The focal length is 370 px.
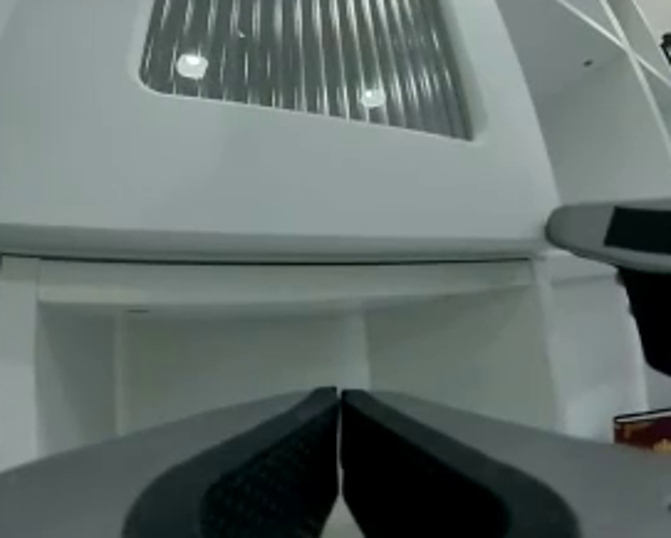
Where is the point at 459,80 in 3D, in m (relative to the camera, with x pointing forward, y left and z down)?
(0.206, -0.078, -0.115)

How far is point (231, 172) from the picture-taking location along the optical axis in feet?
0.432

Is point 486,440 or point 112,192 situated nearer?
point 486,440

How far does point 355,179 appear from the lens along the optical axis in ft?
0.502

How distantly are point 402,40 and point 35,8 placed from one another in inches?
7.49

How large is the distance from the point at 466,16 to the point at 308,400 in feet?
0.846

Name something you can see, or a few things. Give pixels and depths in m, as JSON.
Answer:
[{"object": "door", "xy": [293, 21], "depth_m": 0.165}]

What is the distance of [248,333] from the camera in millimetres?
374

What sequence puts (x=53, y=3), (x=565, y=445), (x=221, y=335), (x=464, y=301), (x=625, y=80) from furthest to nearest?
1. (x=625, y=80)
2. (x=221, y=335)
3. (x=464, y=301)
4. (x=53, y=3)
5. (x=565, y=445)

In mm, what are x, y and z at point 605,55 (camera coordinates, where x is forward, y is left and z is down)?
(455, -435, -323)

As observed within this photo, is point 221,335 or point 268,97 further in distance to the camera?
point 221,335

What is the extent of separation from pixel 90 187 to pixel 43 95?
0.042 m

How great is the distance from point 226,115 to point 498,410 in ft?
0.828

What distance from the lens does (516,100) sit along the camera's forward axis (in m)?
0.217

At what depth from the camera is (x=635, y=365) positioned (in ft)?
2.341

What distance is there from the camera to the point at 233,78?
147 millimetres

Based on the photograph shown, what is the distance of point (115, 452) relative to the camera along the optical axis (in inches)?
2.97

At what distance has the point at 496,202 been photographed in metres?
0.188
